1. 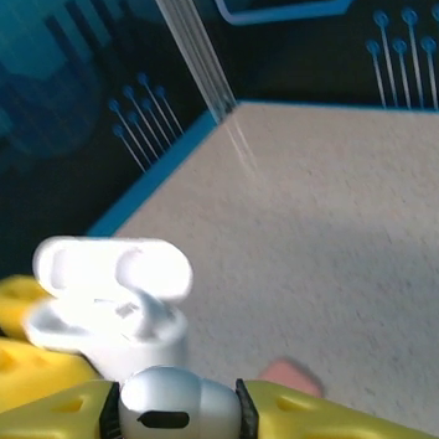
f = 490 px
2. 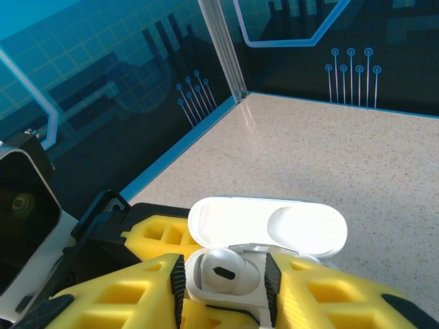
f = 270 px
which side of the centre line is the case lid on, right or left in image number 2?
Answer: Right
